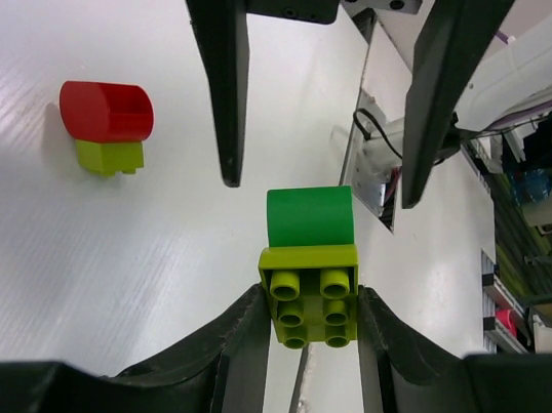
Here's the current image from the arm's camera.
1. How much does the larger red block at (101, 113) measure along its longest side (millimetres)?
About 64 millimetres
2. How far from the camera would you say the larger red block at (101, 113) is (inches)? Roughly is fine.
About 10 inches
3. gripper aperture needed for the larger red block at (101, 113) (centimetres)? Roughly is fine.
About 4 centimetres
